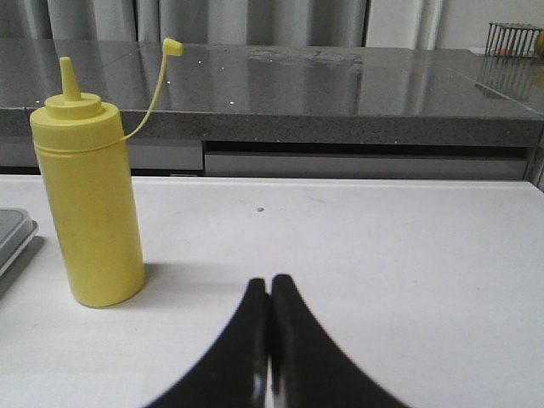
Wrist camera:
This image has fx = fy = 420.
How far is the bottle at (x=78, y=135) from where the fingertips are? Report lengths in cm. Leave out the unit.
23.1
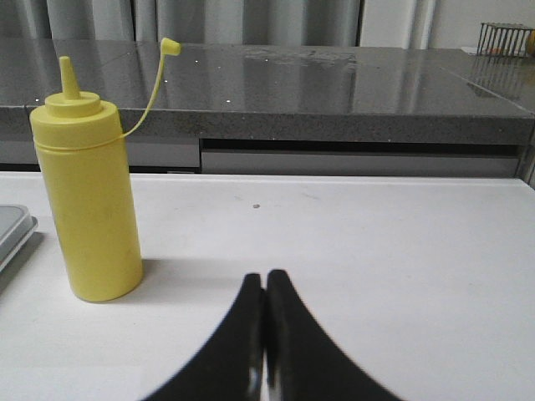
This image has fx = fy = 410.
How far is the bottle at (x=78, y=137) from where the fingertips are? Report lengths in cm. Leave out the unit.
23.1
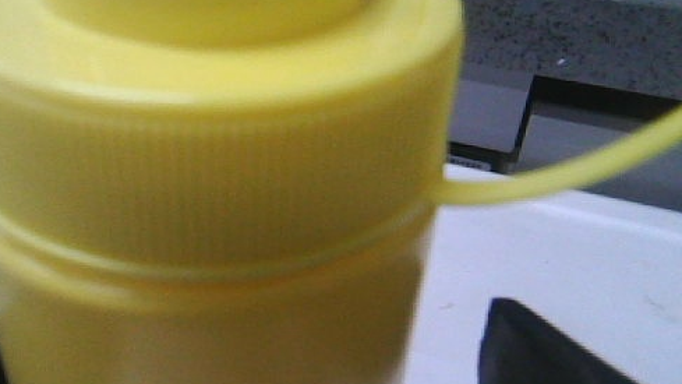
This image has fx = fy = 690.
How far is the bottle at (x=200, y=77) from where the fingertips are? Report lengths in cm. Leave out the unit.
6.9
